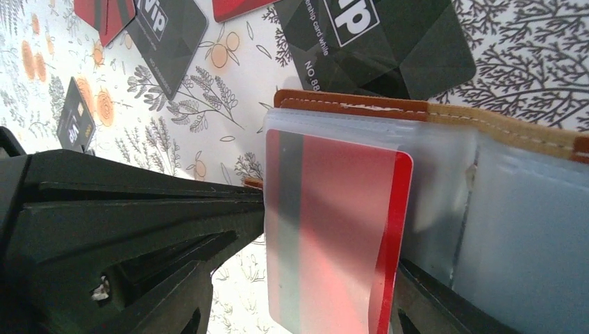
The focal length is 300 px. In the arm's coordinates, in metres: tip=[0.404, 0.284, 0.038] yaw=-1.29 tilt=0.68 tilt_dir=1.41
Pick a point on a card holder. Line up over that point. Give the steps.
Card holder: pixel (496, 234)
Where the gripper would land: (318, 264)
Gap right in the image: about 0.049 m
Gap up in the image: about 0.020 m
Image right, in the arm's axes = (cos(yaw), sin(yaw)) = (cos(-1.29), sin(-1.29)) = (0.277, -0.961)
Image up, in the arm's axes = (-sin(yaw), cos(yaw)) = (0.961, 0.277)
Move = gap right * image right + gap up * image up = 0.049 * (0.277, -0.961) + 0.020 * (0.961, 0.277) = (0.033, -0.042) m
Target = tip + move = (0.404, 0.284) + (0.033, -0.042) = (0.437, 0.242) m
Distance to move = sqrt(0.033^2 + (-0.042)^2) = 0.053 m
Already lined up (within 0.02 m)? 0.053 >= 0.02, so no
